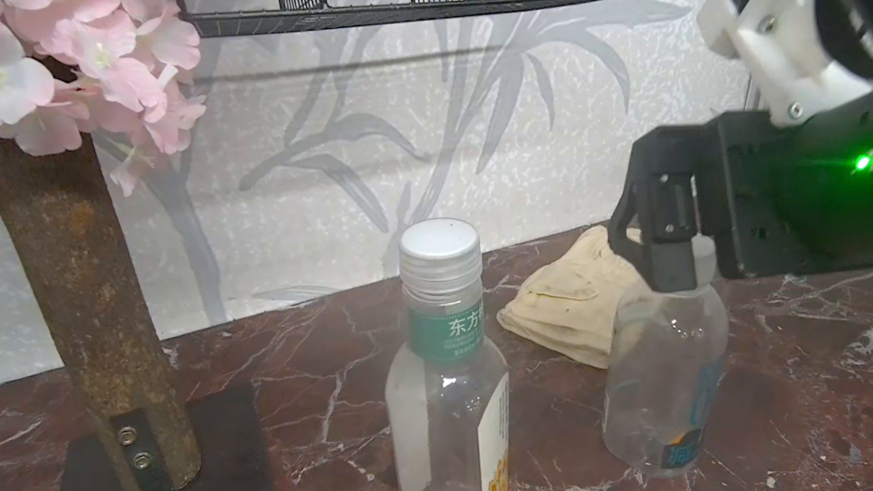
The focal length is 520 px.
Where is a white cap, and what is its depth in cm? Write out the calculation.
Pixel: (439, 250)
Endpoints: (440, 219), (440, 302)
Span in the image = 302 − 219 = 83 px
Actual span ≈ 4.0 cm
Distance = focal length × actual span / span in the image = 520 × 4.0 / 83 = 25.1 cm
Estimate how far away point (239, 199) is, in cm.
55.6
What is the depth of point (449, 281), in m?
0.245
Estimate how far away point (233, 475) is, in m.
0.392
